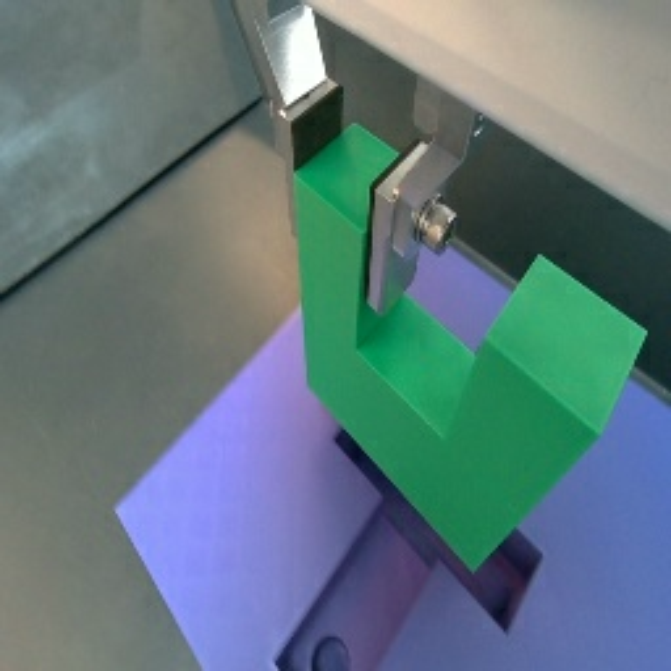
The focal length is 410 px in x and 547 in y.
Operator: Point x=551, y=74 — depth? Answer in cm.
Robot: 6.3
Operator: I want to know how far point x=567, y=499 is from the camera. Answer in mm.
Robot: 201
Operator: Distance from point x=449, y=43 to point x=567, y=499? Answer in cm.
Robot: 19.0
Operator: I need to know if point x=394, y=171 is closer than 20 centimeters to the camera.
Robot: yes
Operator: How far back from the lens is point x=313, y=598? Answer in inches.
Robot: 7.4
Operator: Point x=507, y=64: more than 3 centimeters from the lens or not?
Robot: yes
